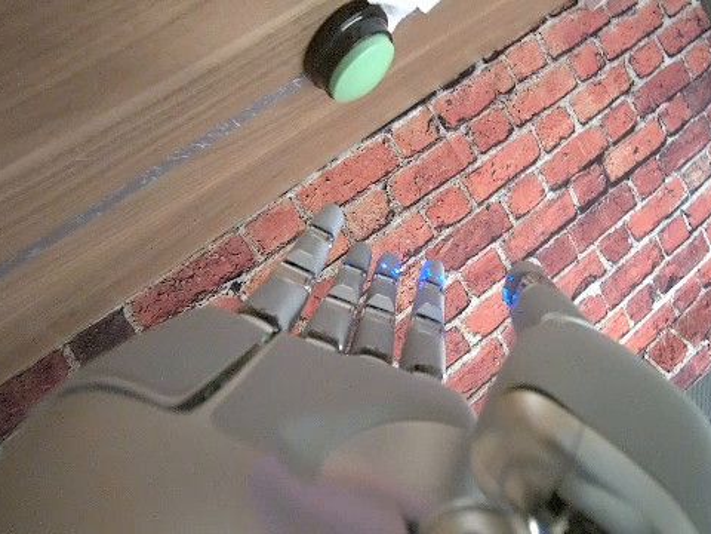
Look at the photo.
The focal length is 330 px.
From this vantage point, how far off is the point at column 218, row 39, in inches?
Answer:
9.2 in
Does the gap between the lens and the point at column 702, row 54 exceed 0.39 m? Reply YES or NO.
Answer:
YES
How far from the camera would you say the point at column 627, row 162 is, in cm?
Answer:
65.1 cm
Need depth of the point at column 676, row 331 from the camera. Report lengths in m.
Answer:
0.657 m
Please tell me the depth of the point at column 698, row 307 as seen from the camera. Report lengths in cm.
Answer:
66.6 cm
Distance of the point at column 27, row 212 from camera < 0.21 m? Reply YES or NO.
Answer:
NO
